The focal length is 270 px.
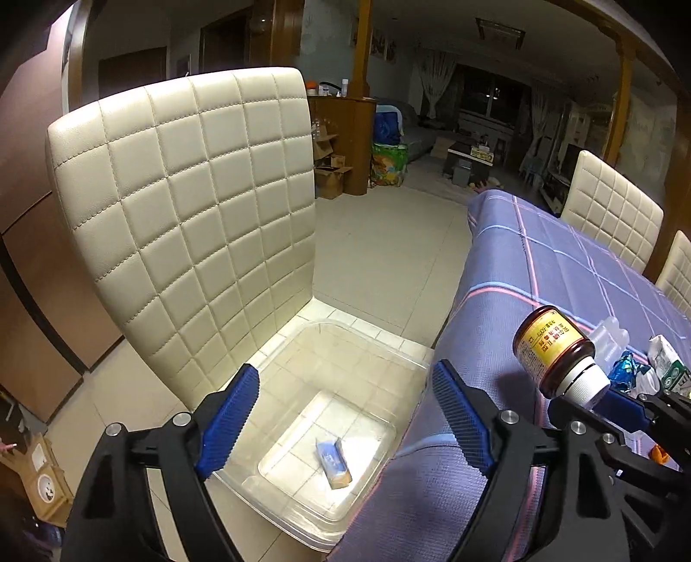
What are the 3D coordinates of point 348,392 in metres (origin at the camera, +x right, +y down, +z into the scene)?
(0.006, 0.175, 0.450)

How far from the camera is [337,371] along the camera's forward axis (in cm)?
44.2

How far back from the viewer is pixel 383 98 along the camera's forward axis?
3.47 metres

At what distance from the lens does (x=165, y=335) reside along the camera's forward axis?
0.29m

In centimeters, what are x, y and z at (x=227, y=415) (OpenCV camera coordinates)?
(-4.0, 4.2, 7.7)

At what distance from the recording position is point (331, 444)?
1.254 ft

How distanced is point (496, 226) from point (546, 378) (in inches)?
12.20

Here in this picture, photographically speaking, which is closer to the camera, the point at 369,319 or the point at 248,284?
the point at 248,284

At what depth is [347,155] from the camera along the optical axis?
6.578 feet

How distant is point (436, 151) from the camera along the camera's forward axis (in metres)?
3.75

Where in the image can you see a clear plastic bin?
(380,368)

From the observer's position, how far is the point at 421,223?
76.54 inches

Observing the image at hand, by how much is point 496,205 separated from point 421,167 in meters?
3.19

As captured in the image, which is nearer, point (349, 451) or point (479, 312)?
point (479, 312)

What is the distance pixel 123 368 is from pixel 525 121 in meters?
6.65

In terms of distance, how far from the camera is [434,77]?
3915 millimetres

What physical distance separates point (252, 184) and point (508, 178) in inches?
186.62
